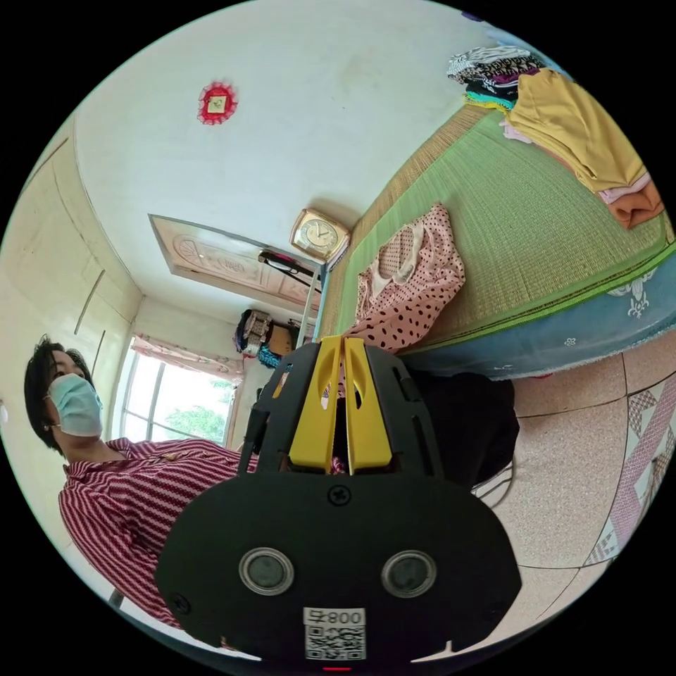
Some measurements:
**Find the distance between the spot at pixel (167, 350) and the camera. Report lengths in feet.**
roughly 8.6 feet

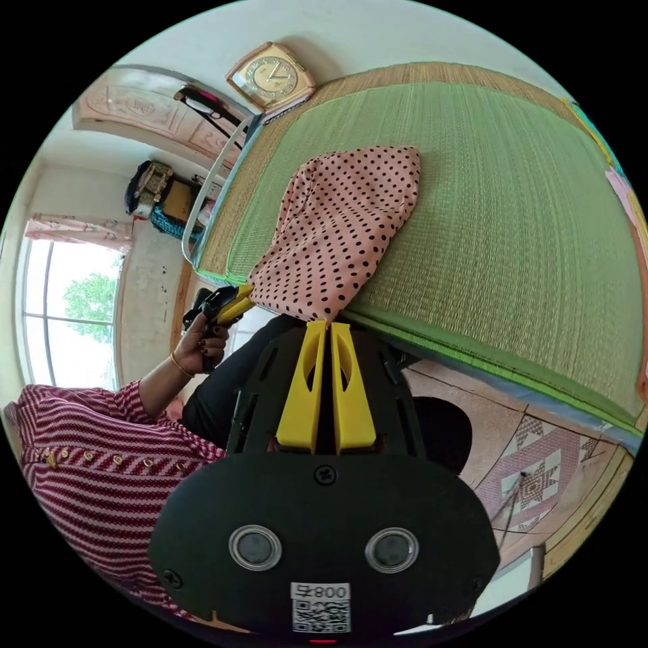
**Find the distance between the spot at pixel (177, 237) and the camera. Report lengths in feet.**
roughly 6.7 feet

